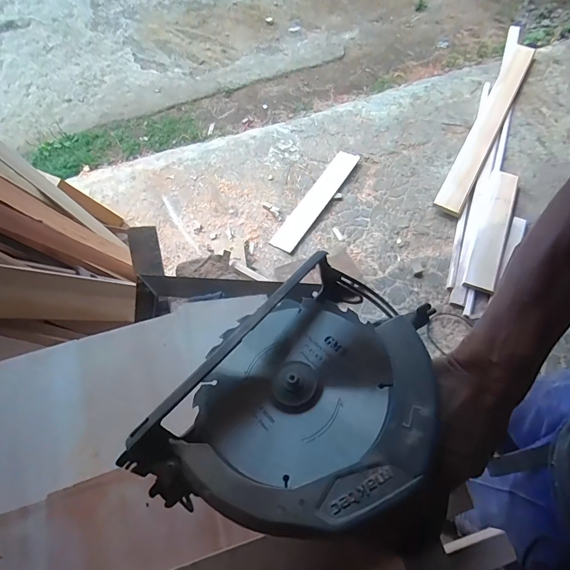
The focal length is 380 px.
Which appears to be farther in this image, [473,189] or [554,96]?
[554,96]

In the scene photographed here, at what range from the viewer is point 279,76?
210.5cm

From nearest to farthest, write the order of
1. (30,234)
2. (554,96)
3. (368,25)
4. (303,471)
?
1. (303,471)
2. (30,234)
3. (554,96)
4. (368,25)

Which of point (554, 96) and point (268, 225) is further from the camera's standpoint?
point (554, 96)

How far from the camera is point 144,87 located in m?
2.16

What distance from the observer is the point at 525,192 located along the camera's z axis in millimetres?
1642

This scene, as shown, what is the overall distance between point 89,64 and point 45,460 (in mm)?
2539

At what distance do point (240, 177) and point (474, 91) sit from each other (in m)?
1.30

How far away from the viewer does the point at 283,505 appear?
0.26 meters

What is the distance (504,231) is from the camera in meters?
1.54

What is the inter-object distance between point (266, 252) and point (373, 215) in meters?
0.49

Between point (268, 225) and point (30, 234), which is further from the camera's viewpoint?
point (268, 225)

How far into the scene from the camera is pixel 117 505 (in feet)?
1.51

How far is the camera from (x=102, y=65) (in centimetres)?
230.4

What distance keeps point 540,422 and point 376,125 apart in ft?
5.22

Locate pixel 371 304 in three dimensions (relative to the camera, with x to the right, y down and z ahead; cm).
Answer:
(32.9, 7.4, 143.6)

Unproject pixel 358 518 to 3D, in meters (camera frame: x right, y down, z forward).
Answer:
(0.048, 0.150, 0.248)

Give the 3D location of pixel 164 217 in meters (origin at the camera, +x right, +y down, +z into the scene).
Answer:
(-0.526, -0.295, 1.657)

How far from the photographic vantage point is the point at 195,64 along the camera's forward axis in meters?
2.33

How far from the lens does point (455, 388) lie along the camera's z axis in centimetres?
32.0

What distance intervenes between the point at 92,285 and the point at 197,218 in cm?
80.9

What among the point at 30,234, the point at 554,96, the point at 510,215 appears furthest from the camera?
the point at 554,96

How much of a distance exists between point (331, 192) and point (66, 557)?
1522 mm
